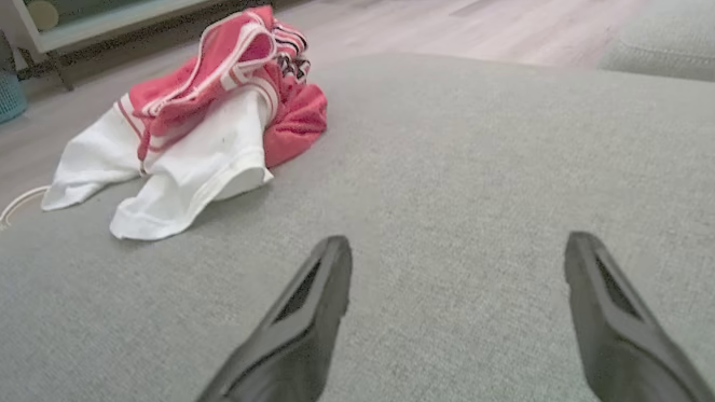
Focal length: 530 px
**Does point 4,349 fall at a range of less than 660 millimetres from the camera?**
yes

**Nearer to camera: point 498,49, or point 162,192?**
point 162,192

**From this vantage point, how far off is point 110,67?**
2157 millimetres

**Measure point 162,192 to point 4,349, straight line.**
120 millimetres

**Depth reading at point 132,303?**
313 millimetres

